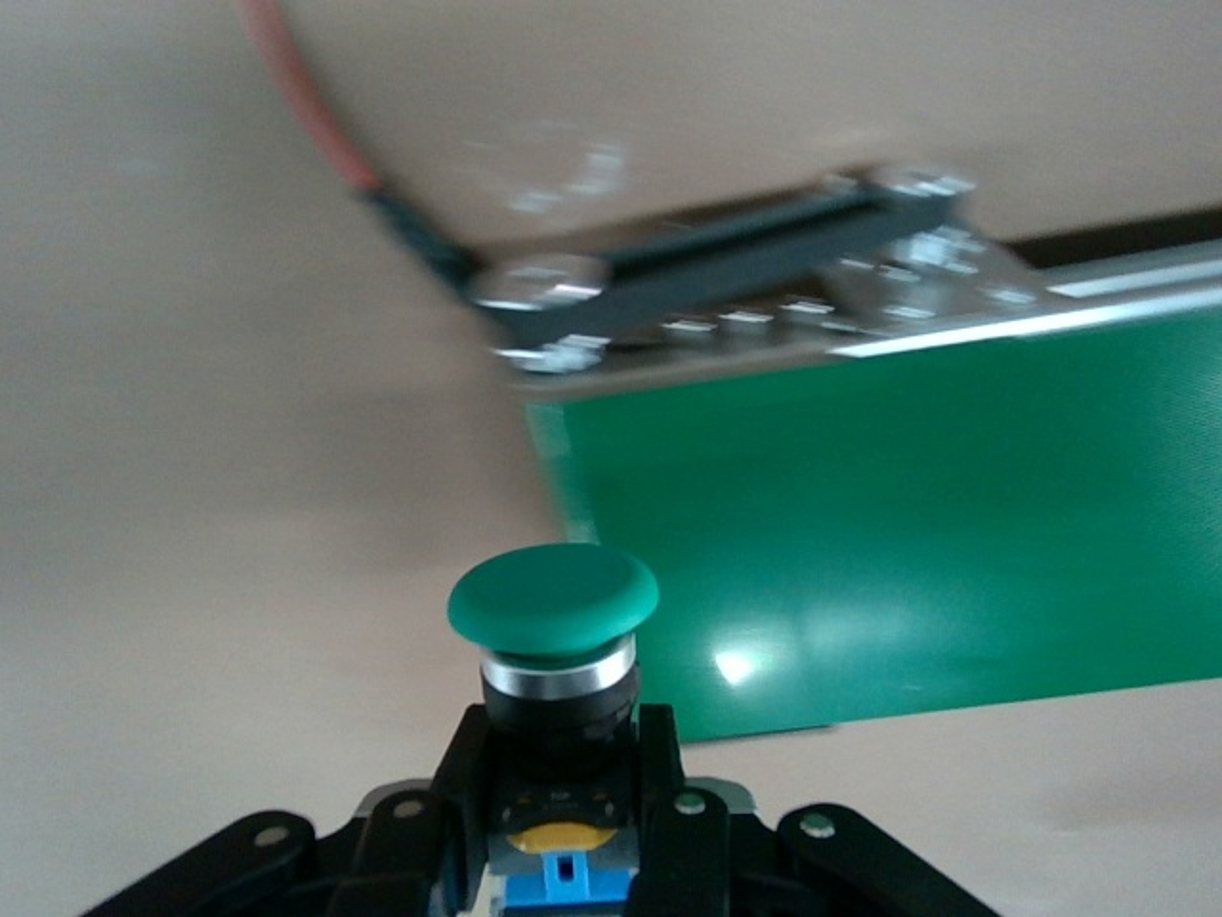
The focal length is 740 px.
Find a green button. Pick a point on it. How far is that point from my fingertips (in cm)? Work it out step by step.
Where the fingertips would meet: pixel (570, 746), depth ≈ 16.4 cm
Green button: pixel (545, 600), depth ≈ 13.7 cm
Ahead = object depth − fingertip depth = 13.7 − 16.4 = -2.7 cm
Right of the fingertips ≈ -0.3 cm
Down from the fingertips ≈ -3.7 cm
Straight-line distance = √(ahead² + right² + down²) = √((-2.7)² + (-0.3)² + (-3.7)²) = 4.6 cm
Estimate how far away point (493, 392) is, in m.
0.259
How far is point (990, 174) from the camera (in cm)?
22.0
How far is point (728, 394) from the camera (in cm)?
18.4
